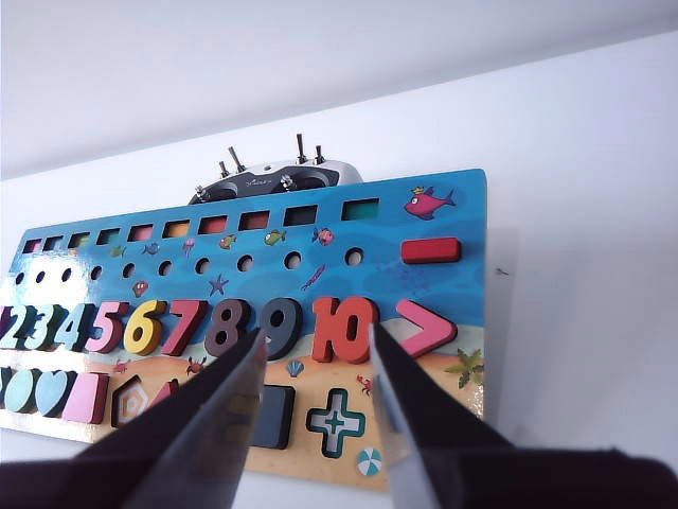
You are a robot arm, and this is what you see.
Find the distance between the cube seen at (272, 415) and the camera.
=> 27.9 cm.
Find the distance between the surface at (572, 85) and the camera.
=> 46.0 cm.
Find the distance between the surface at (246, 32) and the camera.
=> 58.9 cm.
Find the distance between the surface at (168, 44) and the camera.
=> 62.0 cm.
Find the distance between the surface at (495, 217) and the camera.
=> 37.1 cm.
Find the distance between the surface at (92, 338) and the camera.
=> 37.1 cm.
